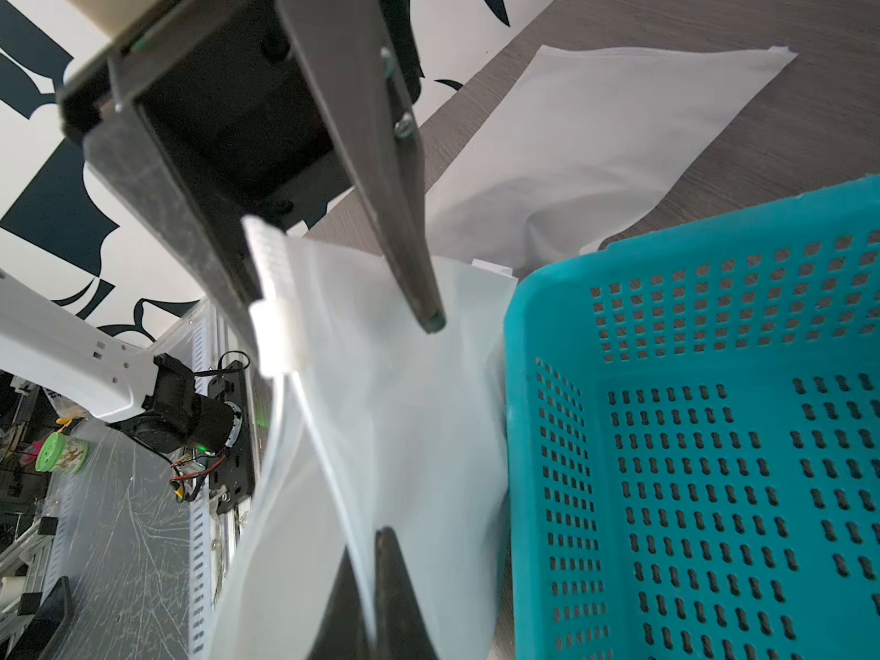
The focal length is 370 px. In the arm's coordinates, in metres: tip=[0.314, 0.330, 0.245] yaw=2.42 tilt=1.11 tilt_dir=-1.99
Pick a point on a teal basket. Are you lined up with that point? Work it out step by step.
Teal basket: at (719, 353)
Where the gripper would land if lowered straight down: (517, 564)
Gap right in the image ≈ 0.131 m
Gap up in the image ≈ 0.113 m
Image right, in the arm's axes = (cos(yaw), sin(yaw)) = (cos(2.42), sin(2.42)) = (-0.751, 0.661)
Image up, in the arm's axes = (-sin(yaw), cos(yaw)) = (-0.661, -0.751)
Move = gap right · image right + gap up · image up = 0.131 · (-0.751, 0.661) + 0.113 · (-0.661, -0.751) = (-0.173, 0.002) m
Target = tip + move = (0.314, 0.330) + (-0.173, 0.002) = (0.141, 0.332) m
Length of the move = √((-0.173)² + 0.002²) = 0.173 m
Lined up (within 0.02 m)? 0.173 ≥ 0.02, so no
